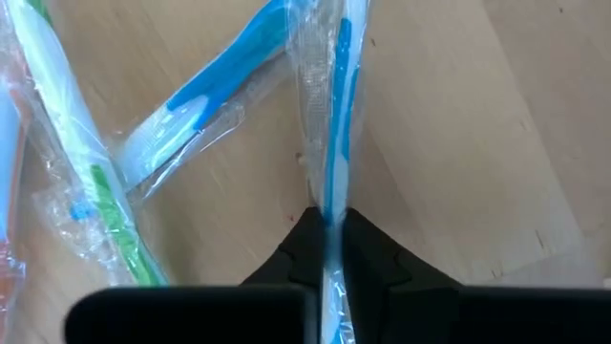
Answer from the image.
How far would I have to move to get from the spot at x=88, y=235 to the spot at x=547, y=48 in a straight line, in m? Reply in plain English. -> Straight line: 0.167 m.
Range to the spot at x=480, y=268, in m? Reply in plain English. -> The depth is 0.105 m.
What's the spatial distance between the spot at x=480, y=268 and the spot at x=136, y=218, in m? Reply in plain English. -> The distance is about 0.124 m.
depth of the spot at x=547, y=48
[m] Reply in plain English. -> Around 0.090 m.
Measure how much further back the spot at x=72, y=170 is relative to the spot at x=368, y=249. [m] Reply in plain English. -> 0.037 m, approximately.
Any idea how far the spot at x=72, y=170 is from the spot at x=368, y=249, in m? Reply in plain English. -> About 0.109 m.
